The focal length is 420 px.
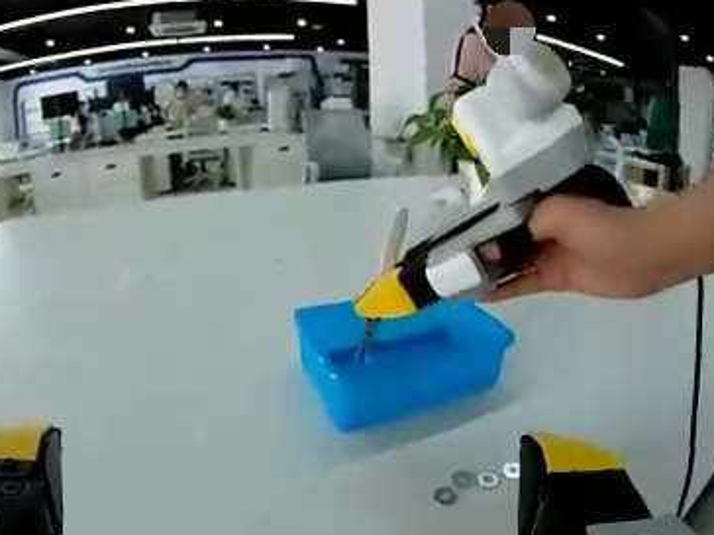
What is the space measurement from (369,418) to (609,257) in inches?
8.11

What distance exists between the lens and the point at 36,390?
300mm

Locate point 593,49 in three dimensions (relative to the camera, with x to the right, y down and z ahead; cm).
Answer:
(351.0, -293.9, 461.2)

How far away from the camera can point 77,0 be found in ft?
10.073

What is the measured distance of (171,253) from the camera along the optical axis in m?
0.649

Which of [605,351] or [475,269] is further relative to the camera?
[605,351]

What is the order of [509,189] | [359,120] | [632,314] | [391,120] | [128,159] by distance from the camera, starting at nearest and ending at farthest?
[509,189], [632,314], [128,159], [359,120], [391,120]

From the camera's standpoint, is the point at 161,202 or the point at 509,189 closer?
the point at 509,189

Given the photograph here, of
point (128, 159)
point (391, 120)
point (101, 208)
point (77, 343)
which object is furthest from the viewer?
point (391, 120)

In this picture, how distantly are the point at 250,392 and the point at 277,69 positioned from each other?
5317 mm

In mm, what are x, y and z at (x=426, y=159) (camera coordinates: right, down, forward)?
(489, -725, 2745)

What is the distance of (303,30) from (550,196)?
5561mm

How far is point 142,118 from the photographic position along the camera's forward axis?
431.8 cm

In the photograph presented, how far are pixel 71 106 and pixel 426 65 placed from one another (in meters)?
4.051

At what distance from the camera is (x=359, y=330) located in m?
0.408

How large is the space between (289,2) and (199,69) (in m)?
1.466

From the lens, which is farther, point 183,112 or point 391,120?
point 183,112

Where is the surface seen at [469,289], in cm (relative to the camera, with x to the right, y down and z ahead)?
(6.7, 1.3, 24.1)

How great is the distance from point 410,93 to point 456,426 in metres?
3.177

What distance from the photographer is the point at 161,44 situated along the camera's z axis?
14.060ft

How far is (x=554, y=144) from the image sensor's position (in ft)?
0.629

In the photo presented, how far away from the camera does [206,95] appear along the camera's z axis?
178.84 inches

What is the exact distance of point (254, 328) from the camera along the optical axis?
45.1cm
